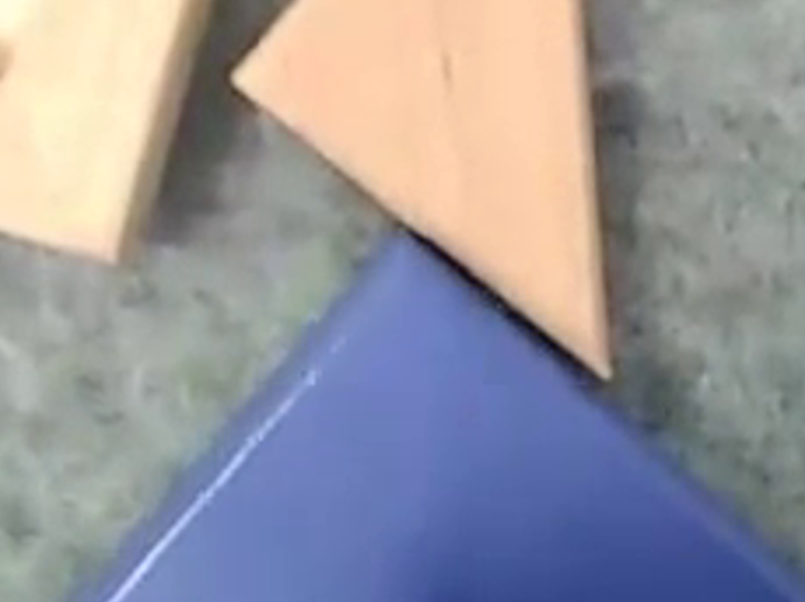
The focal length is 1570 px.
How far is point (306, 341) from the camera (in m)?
0.116
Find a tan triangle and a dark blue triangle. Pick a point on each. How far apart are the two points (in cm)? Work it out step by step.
Tan triangle: at (428, 57), depth ≈ 10.9 cm
Dark blue triangle: at (428, 477), depth ≈ 11.1 cm
Offset in the image plane ≈ 2.9 cm
Depth offset = 11.1 − 10.9 = 0.2 cm
Distance = √(offset in the image plane² + depth offset²) = √(2.9² + 0.2²) = 2.9 cm
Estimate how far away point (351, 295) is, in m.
0.112
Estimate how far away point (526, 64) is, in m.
0.111
